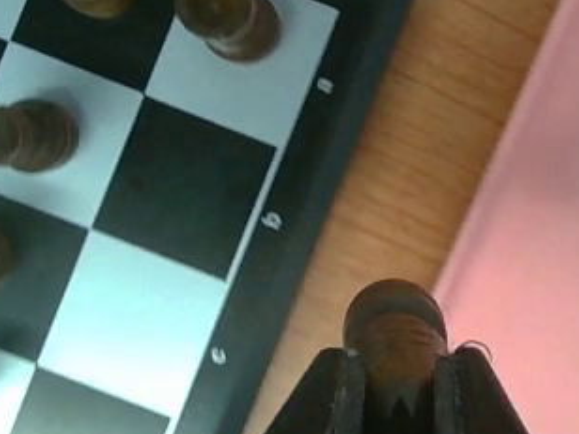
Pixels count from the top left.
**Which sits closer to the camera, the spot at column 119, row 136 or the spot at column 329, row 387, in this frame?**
The spot at column 329, row 387.

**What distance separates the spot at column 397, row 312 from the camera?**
Roughly 4.3 inches.

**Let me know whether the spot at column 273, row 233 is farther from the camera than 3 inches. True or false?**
True.

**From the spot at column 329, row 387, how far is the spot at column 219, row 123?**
Roughly 3.7 inches.

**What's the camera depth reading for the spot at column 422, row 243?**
Roughly 7.0 inches.

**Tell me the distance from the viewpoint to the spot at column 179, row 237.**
Roughly 6.6 inches.

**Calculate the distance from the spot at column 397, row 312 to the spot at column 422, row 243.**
Roughly 2.9 inches.

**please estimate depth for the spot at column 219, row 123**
Roughly 6.4 inches.

